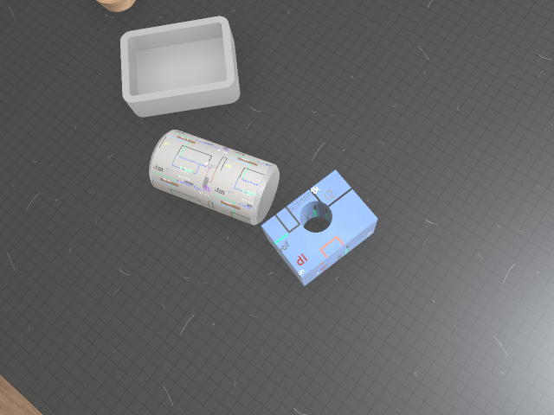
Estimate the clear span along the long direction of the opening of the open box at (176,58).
approx. 4.3 inches
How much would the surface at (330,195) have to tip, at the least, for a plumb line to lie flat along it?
approx. 90 deg
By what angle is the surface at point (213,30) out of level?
approx. 90 deg
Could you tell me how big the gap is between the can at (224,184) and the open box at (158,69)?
approx. 1.7 inches
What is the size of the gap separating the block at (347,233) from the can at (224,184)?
approx. 0.5 inches
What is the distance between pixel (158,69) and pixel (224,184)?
approx. 7.8 inches
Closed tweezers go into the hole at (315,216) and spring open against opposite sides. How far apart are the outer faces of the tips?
approx. 1.2 inches
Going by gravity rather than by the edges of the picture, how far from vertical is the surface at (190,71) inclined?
approx. 90 deg
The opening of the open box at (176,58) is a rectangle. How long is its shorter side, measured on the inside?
approx. 3.0 inches
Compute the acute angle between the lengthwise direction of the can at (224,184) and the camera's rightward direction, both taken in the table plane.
approx. 22 deg
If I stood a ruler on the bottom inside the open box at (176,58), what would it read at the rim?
approx. 1.1 inches
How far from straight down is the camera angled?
approx. 17 deg
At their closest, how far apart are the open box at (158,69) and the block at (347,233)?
approx. 6.1 inches
